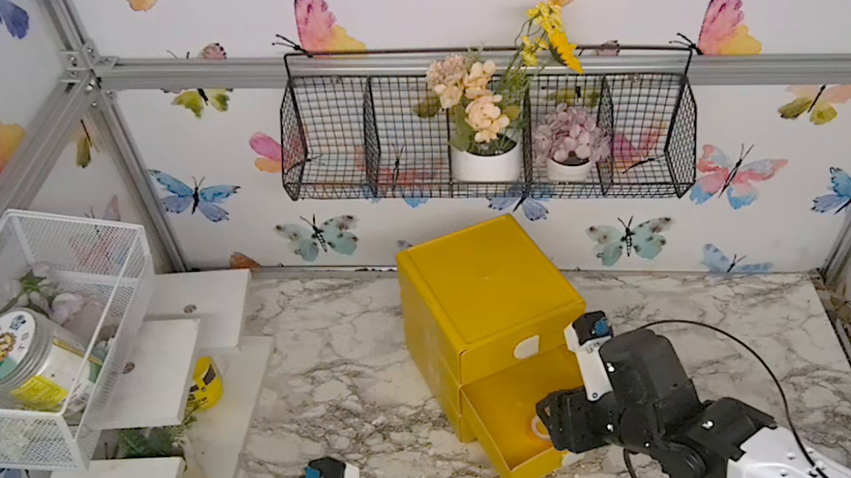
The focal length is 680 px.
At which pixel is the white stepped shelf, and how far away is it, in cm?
(206, 384), 99.7 cm
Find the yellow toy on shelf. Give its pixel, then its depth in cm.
(207, 379), 99.2 cm
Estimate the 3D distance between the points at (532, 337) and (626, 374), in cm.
25.6
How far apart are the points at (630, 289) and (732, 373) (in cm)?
23.3
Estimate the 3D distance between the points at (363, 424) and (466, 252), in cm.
30.7
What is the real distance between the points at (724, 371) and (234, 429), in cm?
77.0
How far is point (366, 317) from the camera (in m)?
1.18
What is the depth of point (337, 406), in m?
1.06
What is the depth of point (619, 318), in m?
1.18
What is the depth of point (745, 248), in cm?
122.3
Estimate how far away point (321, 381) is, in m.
1.09
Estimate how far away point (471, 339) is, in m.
0.86
